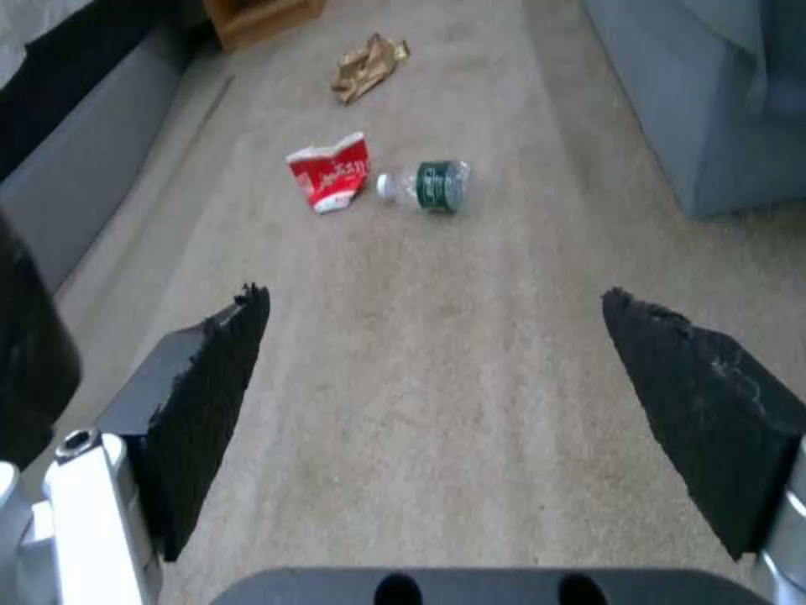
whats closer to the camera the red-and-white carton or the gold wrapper the red-and-white carton
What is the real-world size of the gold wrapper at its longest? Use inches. 8.8 inches
